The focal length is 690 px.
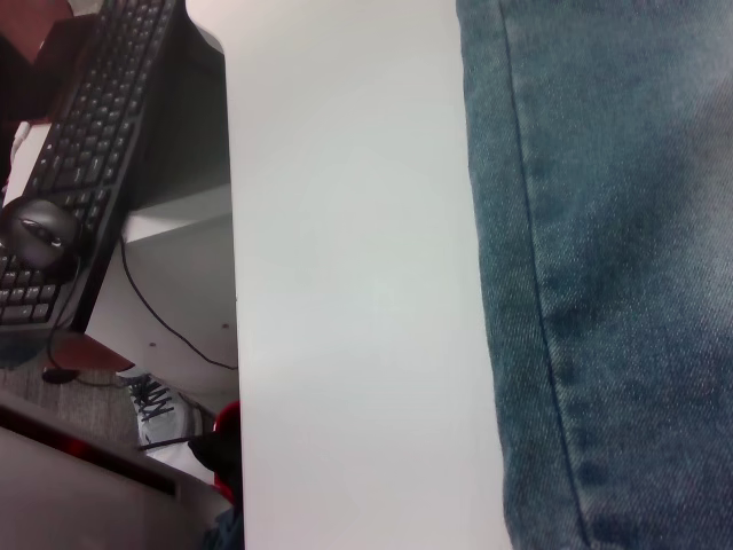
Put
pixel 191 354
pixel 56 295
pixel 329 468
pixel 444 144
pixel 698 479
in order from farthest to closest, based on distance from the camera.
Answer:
pixel 191 354
pixel 56 295
pixel 444 144
pixel 329 468
pixel 698 479

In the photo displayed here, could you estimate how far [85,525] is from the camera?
20.94 inches

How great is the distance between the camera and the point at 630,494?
0.196 metres

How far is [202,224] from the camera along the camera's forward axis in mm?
620

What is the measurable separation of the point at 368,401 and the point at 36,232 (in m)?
0.493

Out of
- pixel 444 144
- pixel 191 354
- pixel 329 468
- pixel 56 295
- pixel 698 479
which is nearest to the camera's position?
pixel 698 479

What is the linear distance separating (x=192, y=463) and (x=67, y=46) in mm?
501

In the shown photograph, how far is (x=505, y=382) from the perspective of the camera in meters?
0.224

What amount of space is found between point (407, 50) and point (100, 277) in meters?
0.412

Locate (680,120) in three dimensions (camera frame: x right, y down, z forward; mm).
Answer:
(108, -55, 246)

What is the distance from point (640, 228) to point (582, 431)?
7.1cm

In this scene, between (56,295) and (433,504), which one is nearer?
(433,504)

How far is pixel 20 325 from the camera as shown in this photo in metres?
0.616

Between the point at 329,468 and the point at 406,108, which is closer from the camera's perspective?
the point at 329,468

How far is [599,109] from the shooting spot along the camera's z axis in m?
0.260

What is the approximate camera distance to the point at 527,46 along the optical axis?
11.34 inches

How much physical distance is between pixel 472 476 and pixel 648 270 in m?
0.087

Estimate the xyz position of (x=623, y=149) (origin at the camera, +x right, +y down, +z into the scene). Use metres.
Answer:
(0.088, -0.045, 0.247)

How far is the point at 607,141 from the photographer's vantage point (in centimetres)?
25.1

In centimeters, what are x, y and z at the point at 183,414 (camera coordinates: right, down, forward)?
(-30.1, 21.8, 110.5)

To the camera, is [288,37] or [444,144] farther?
[288,37]

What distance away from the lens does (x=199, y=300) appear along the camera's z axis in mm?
724

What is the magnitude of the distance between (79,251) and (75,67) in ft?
0.894
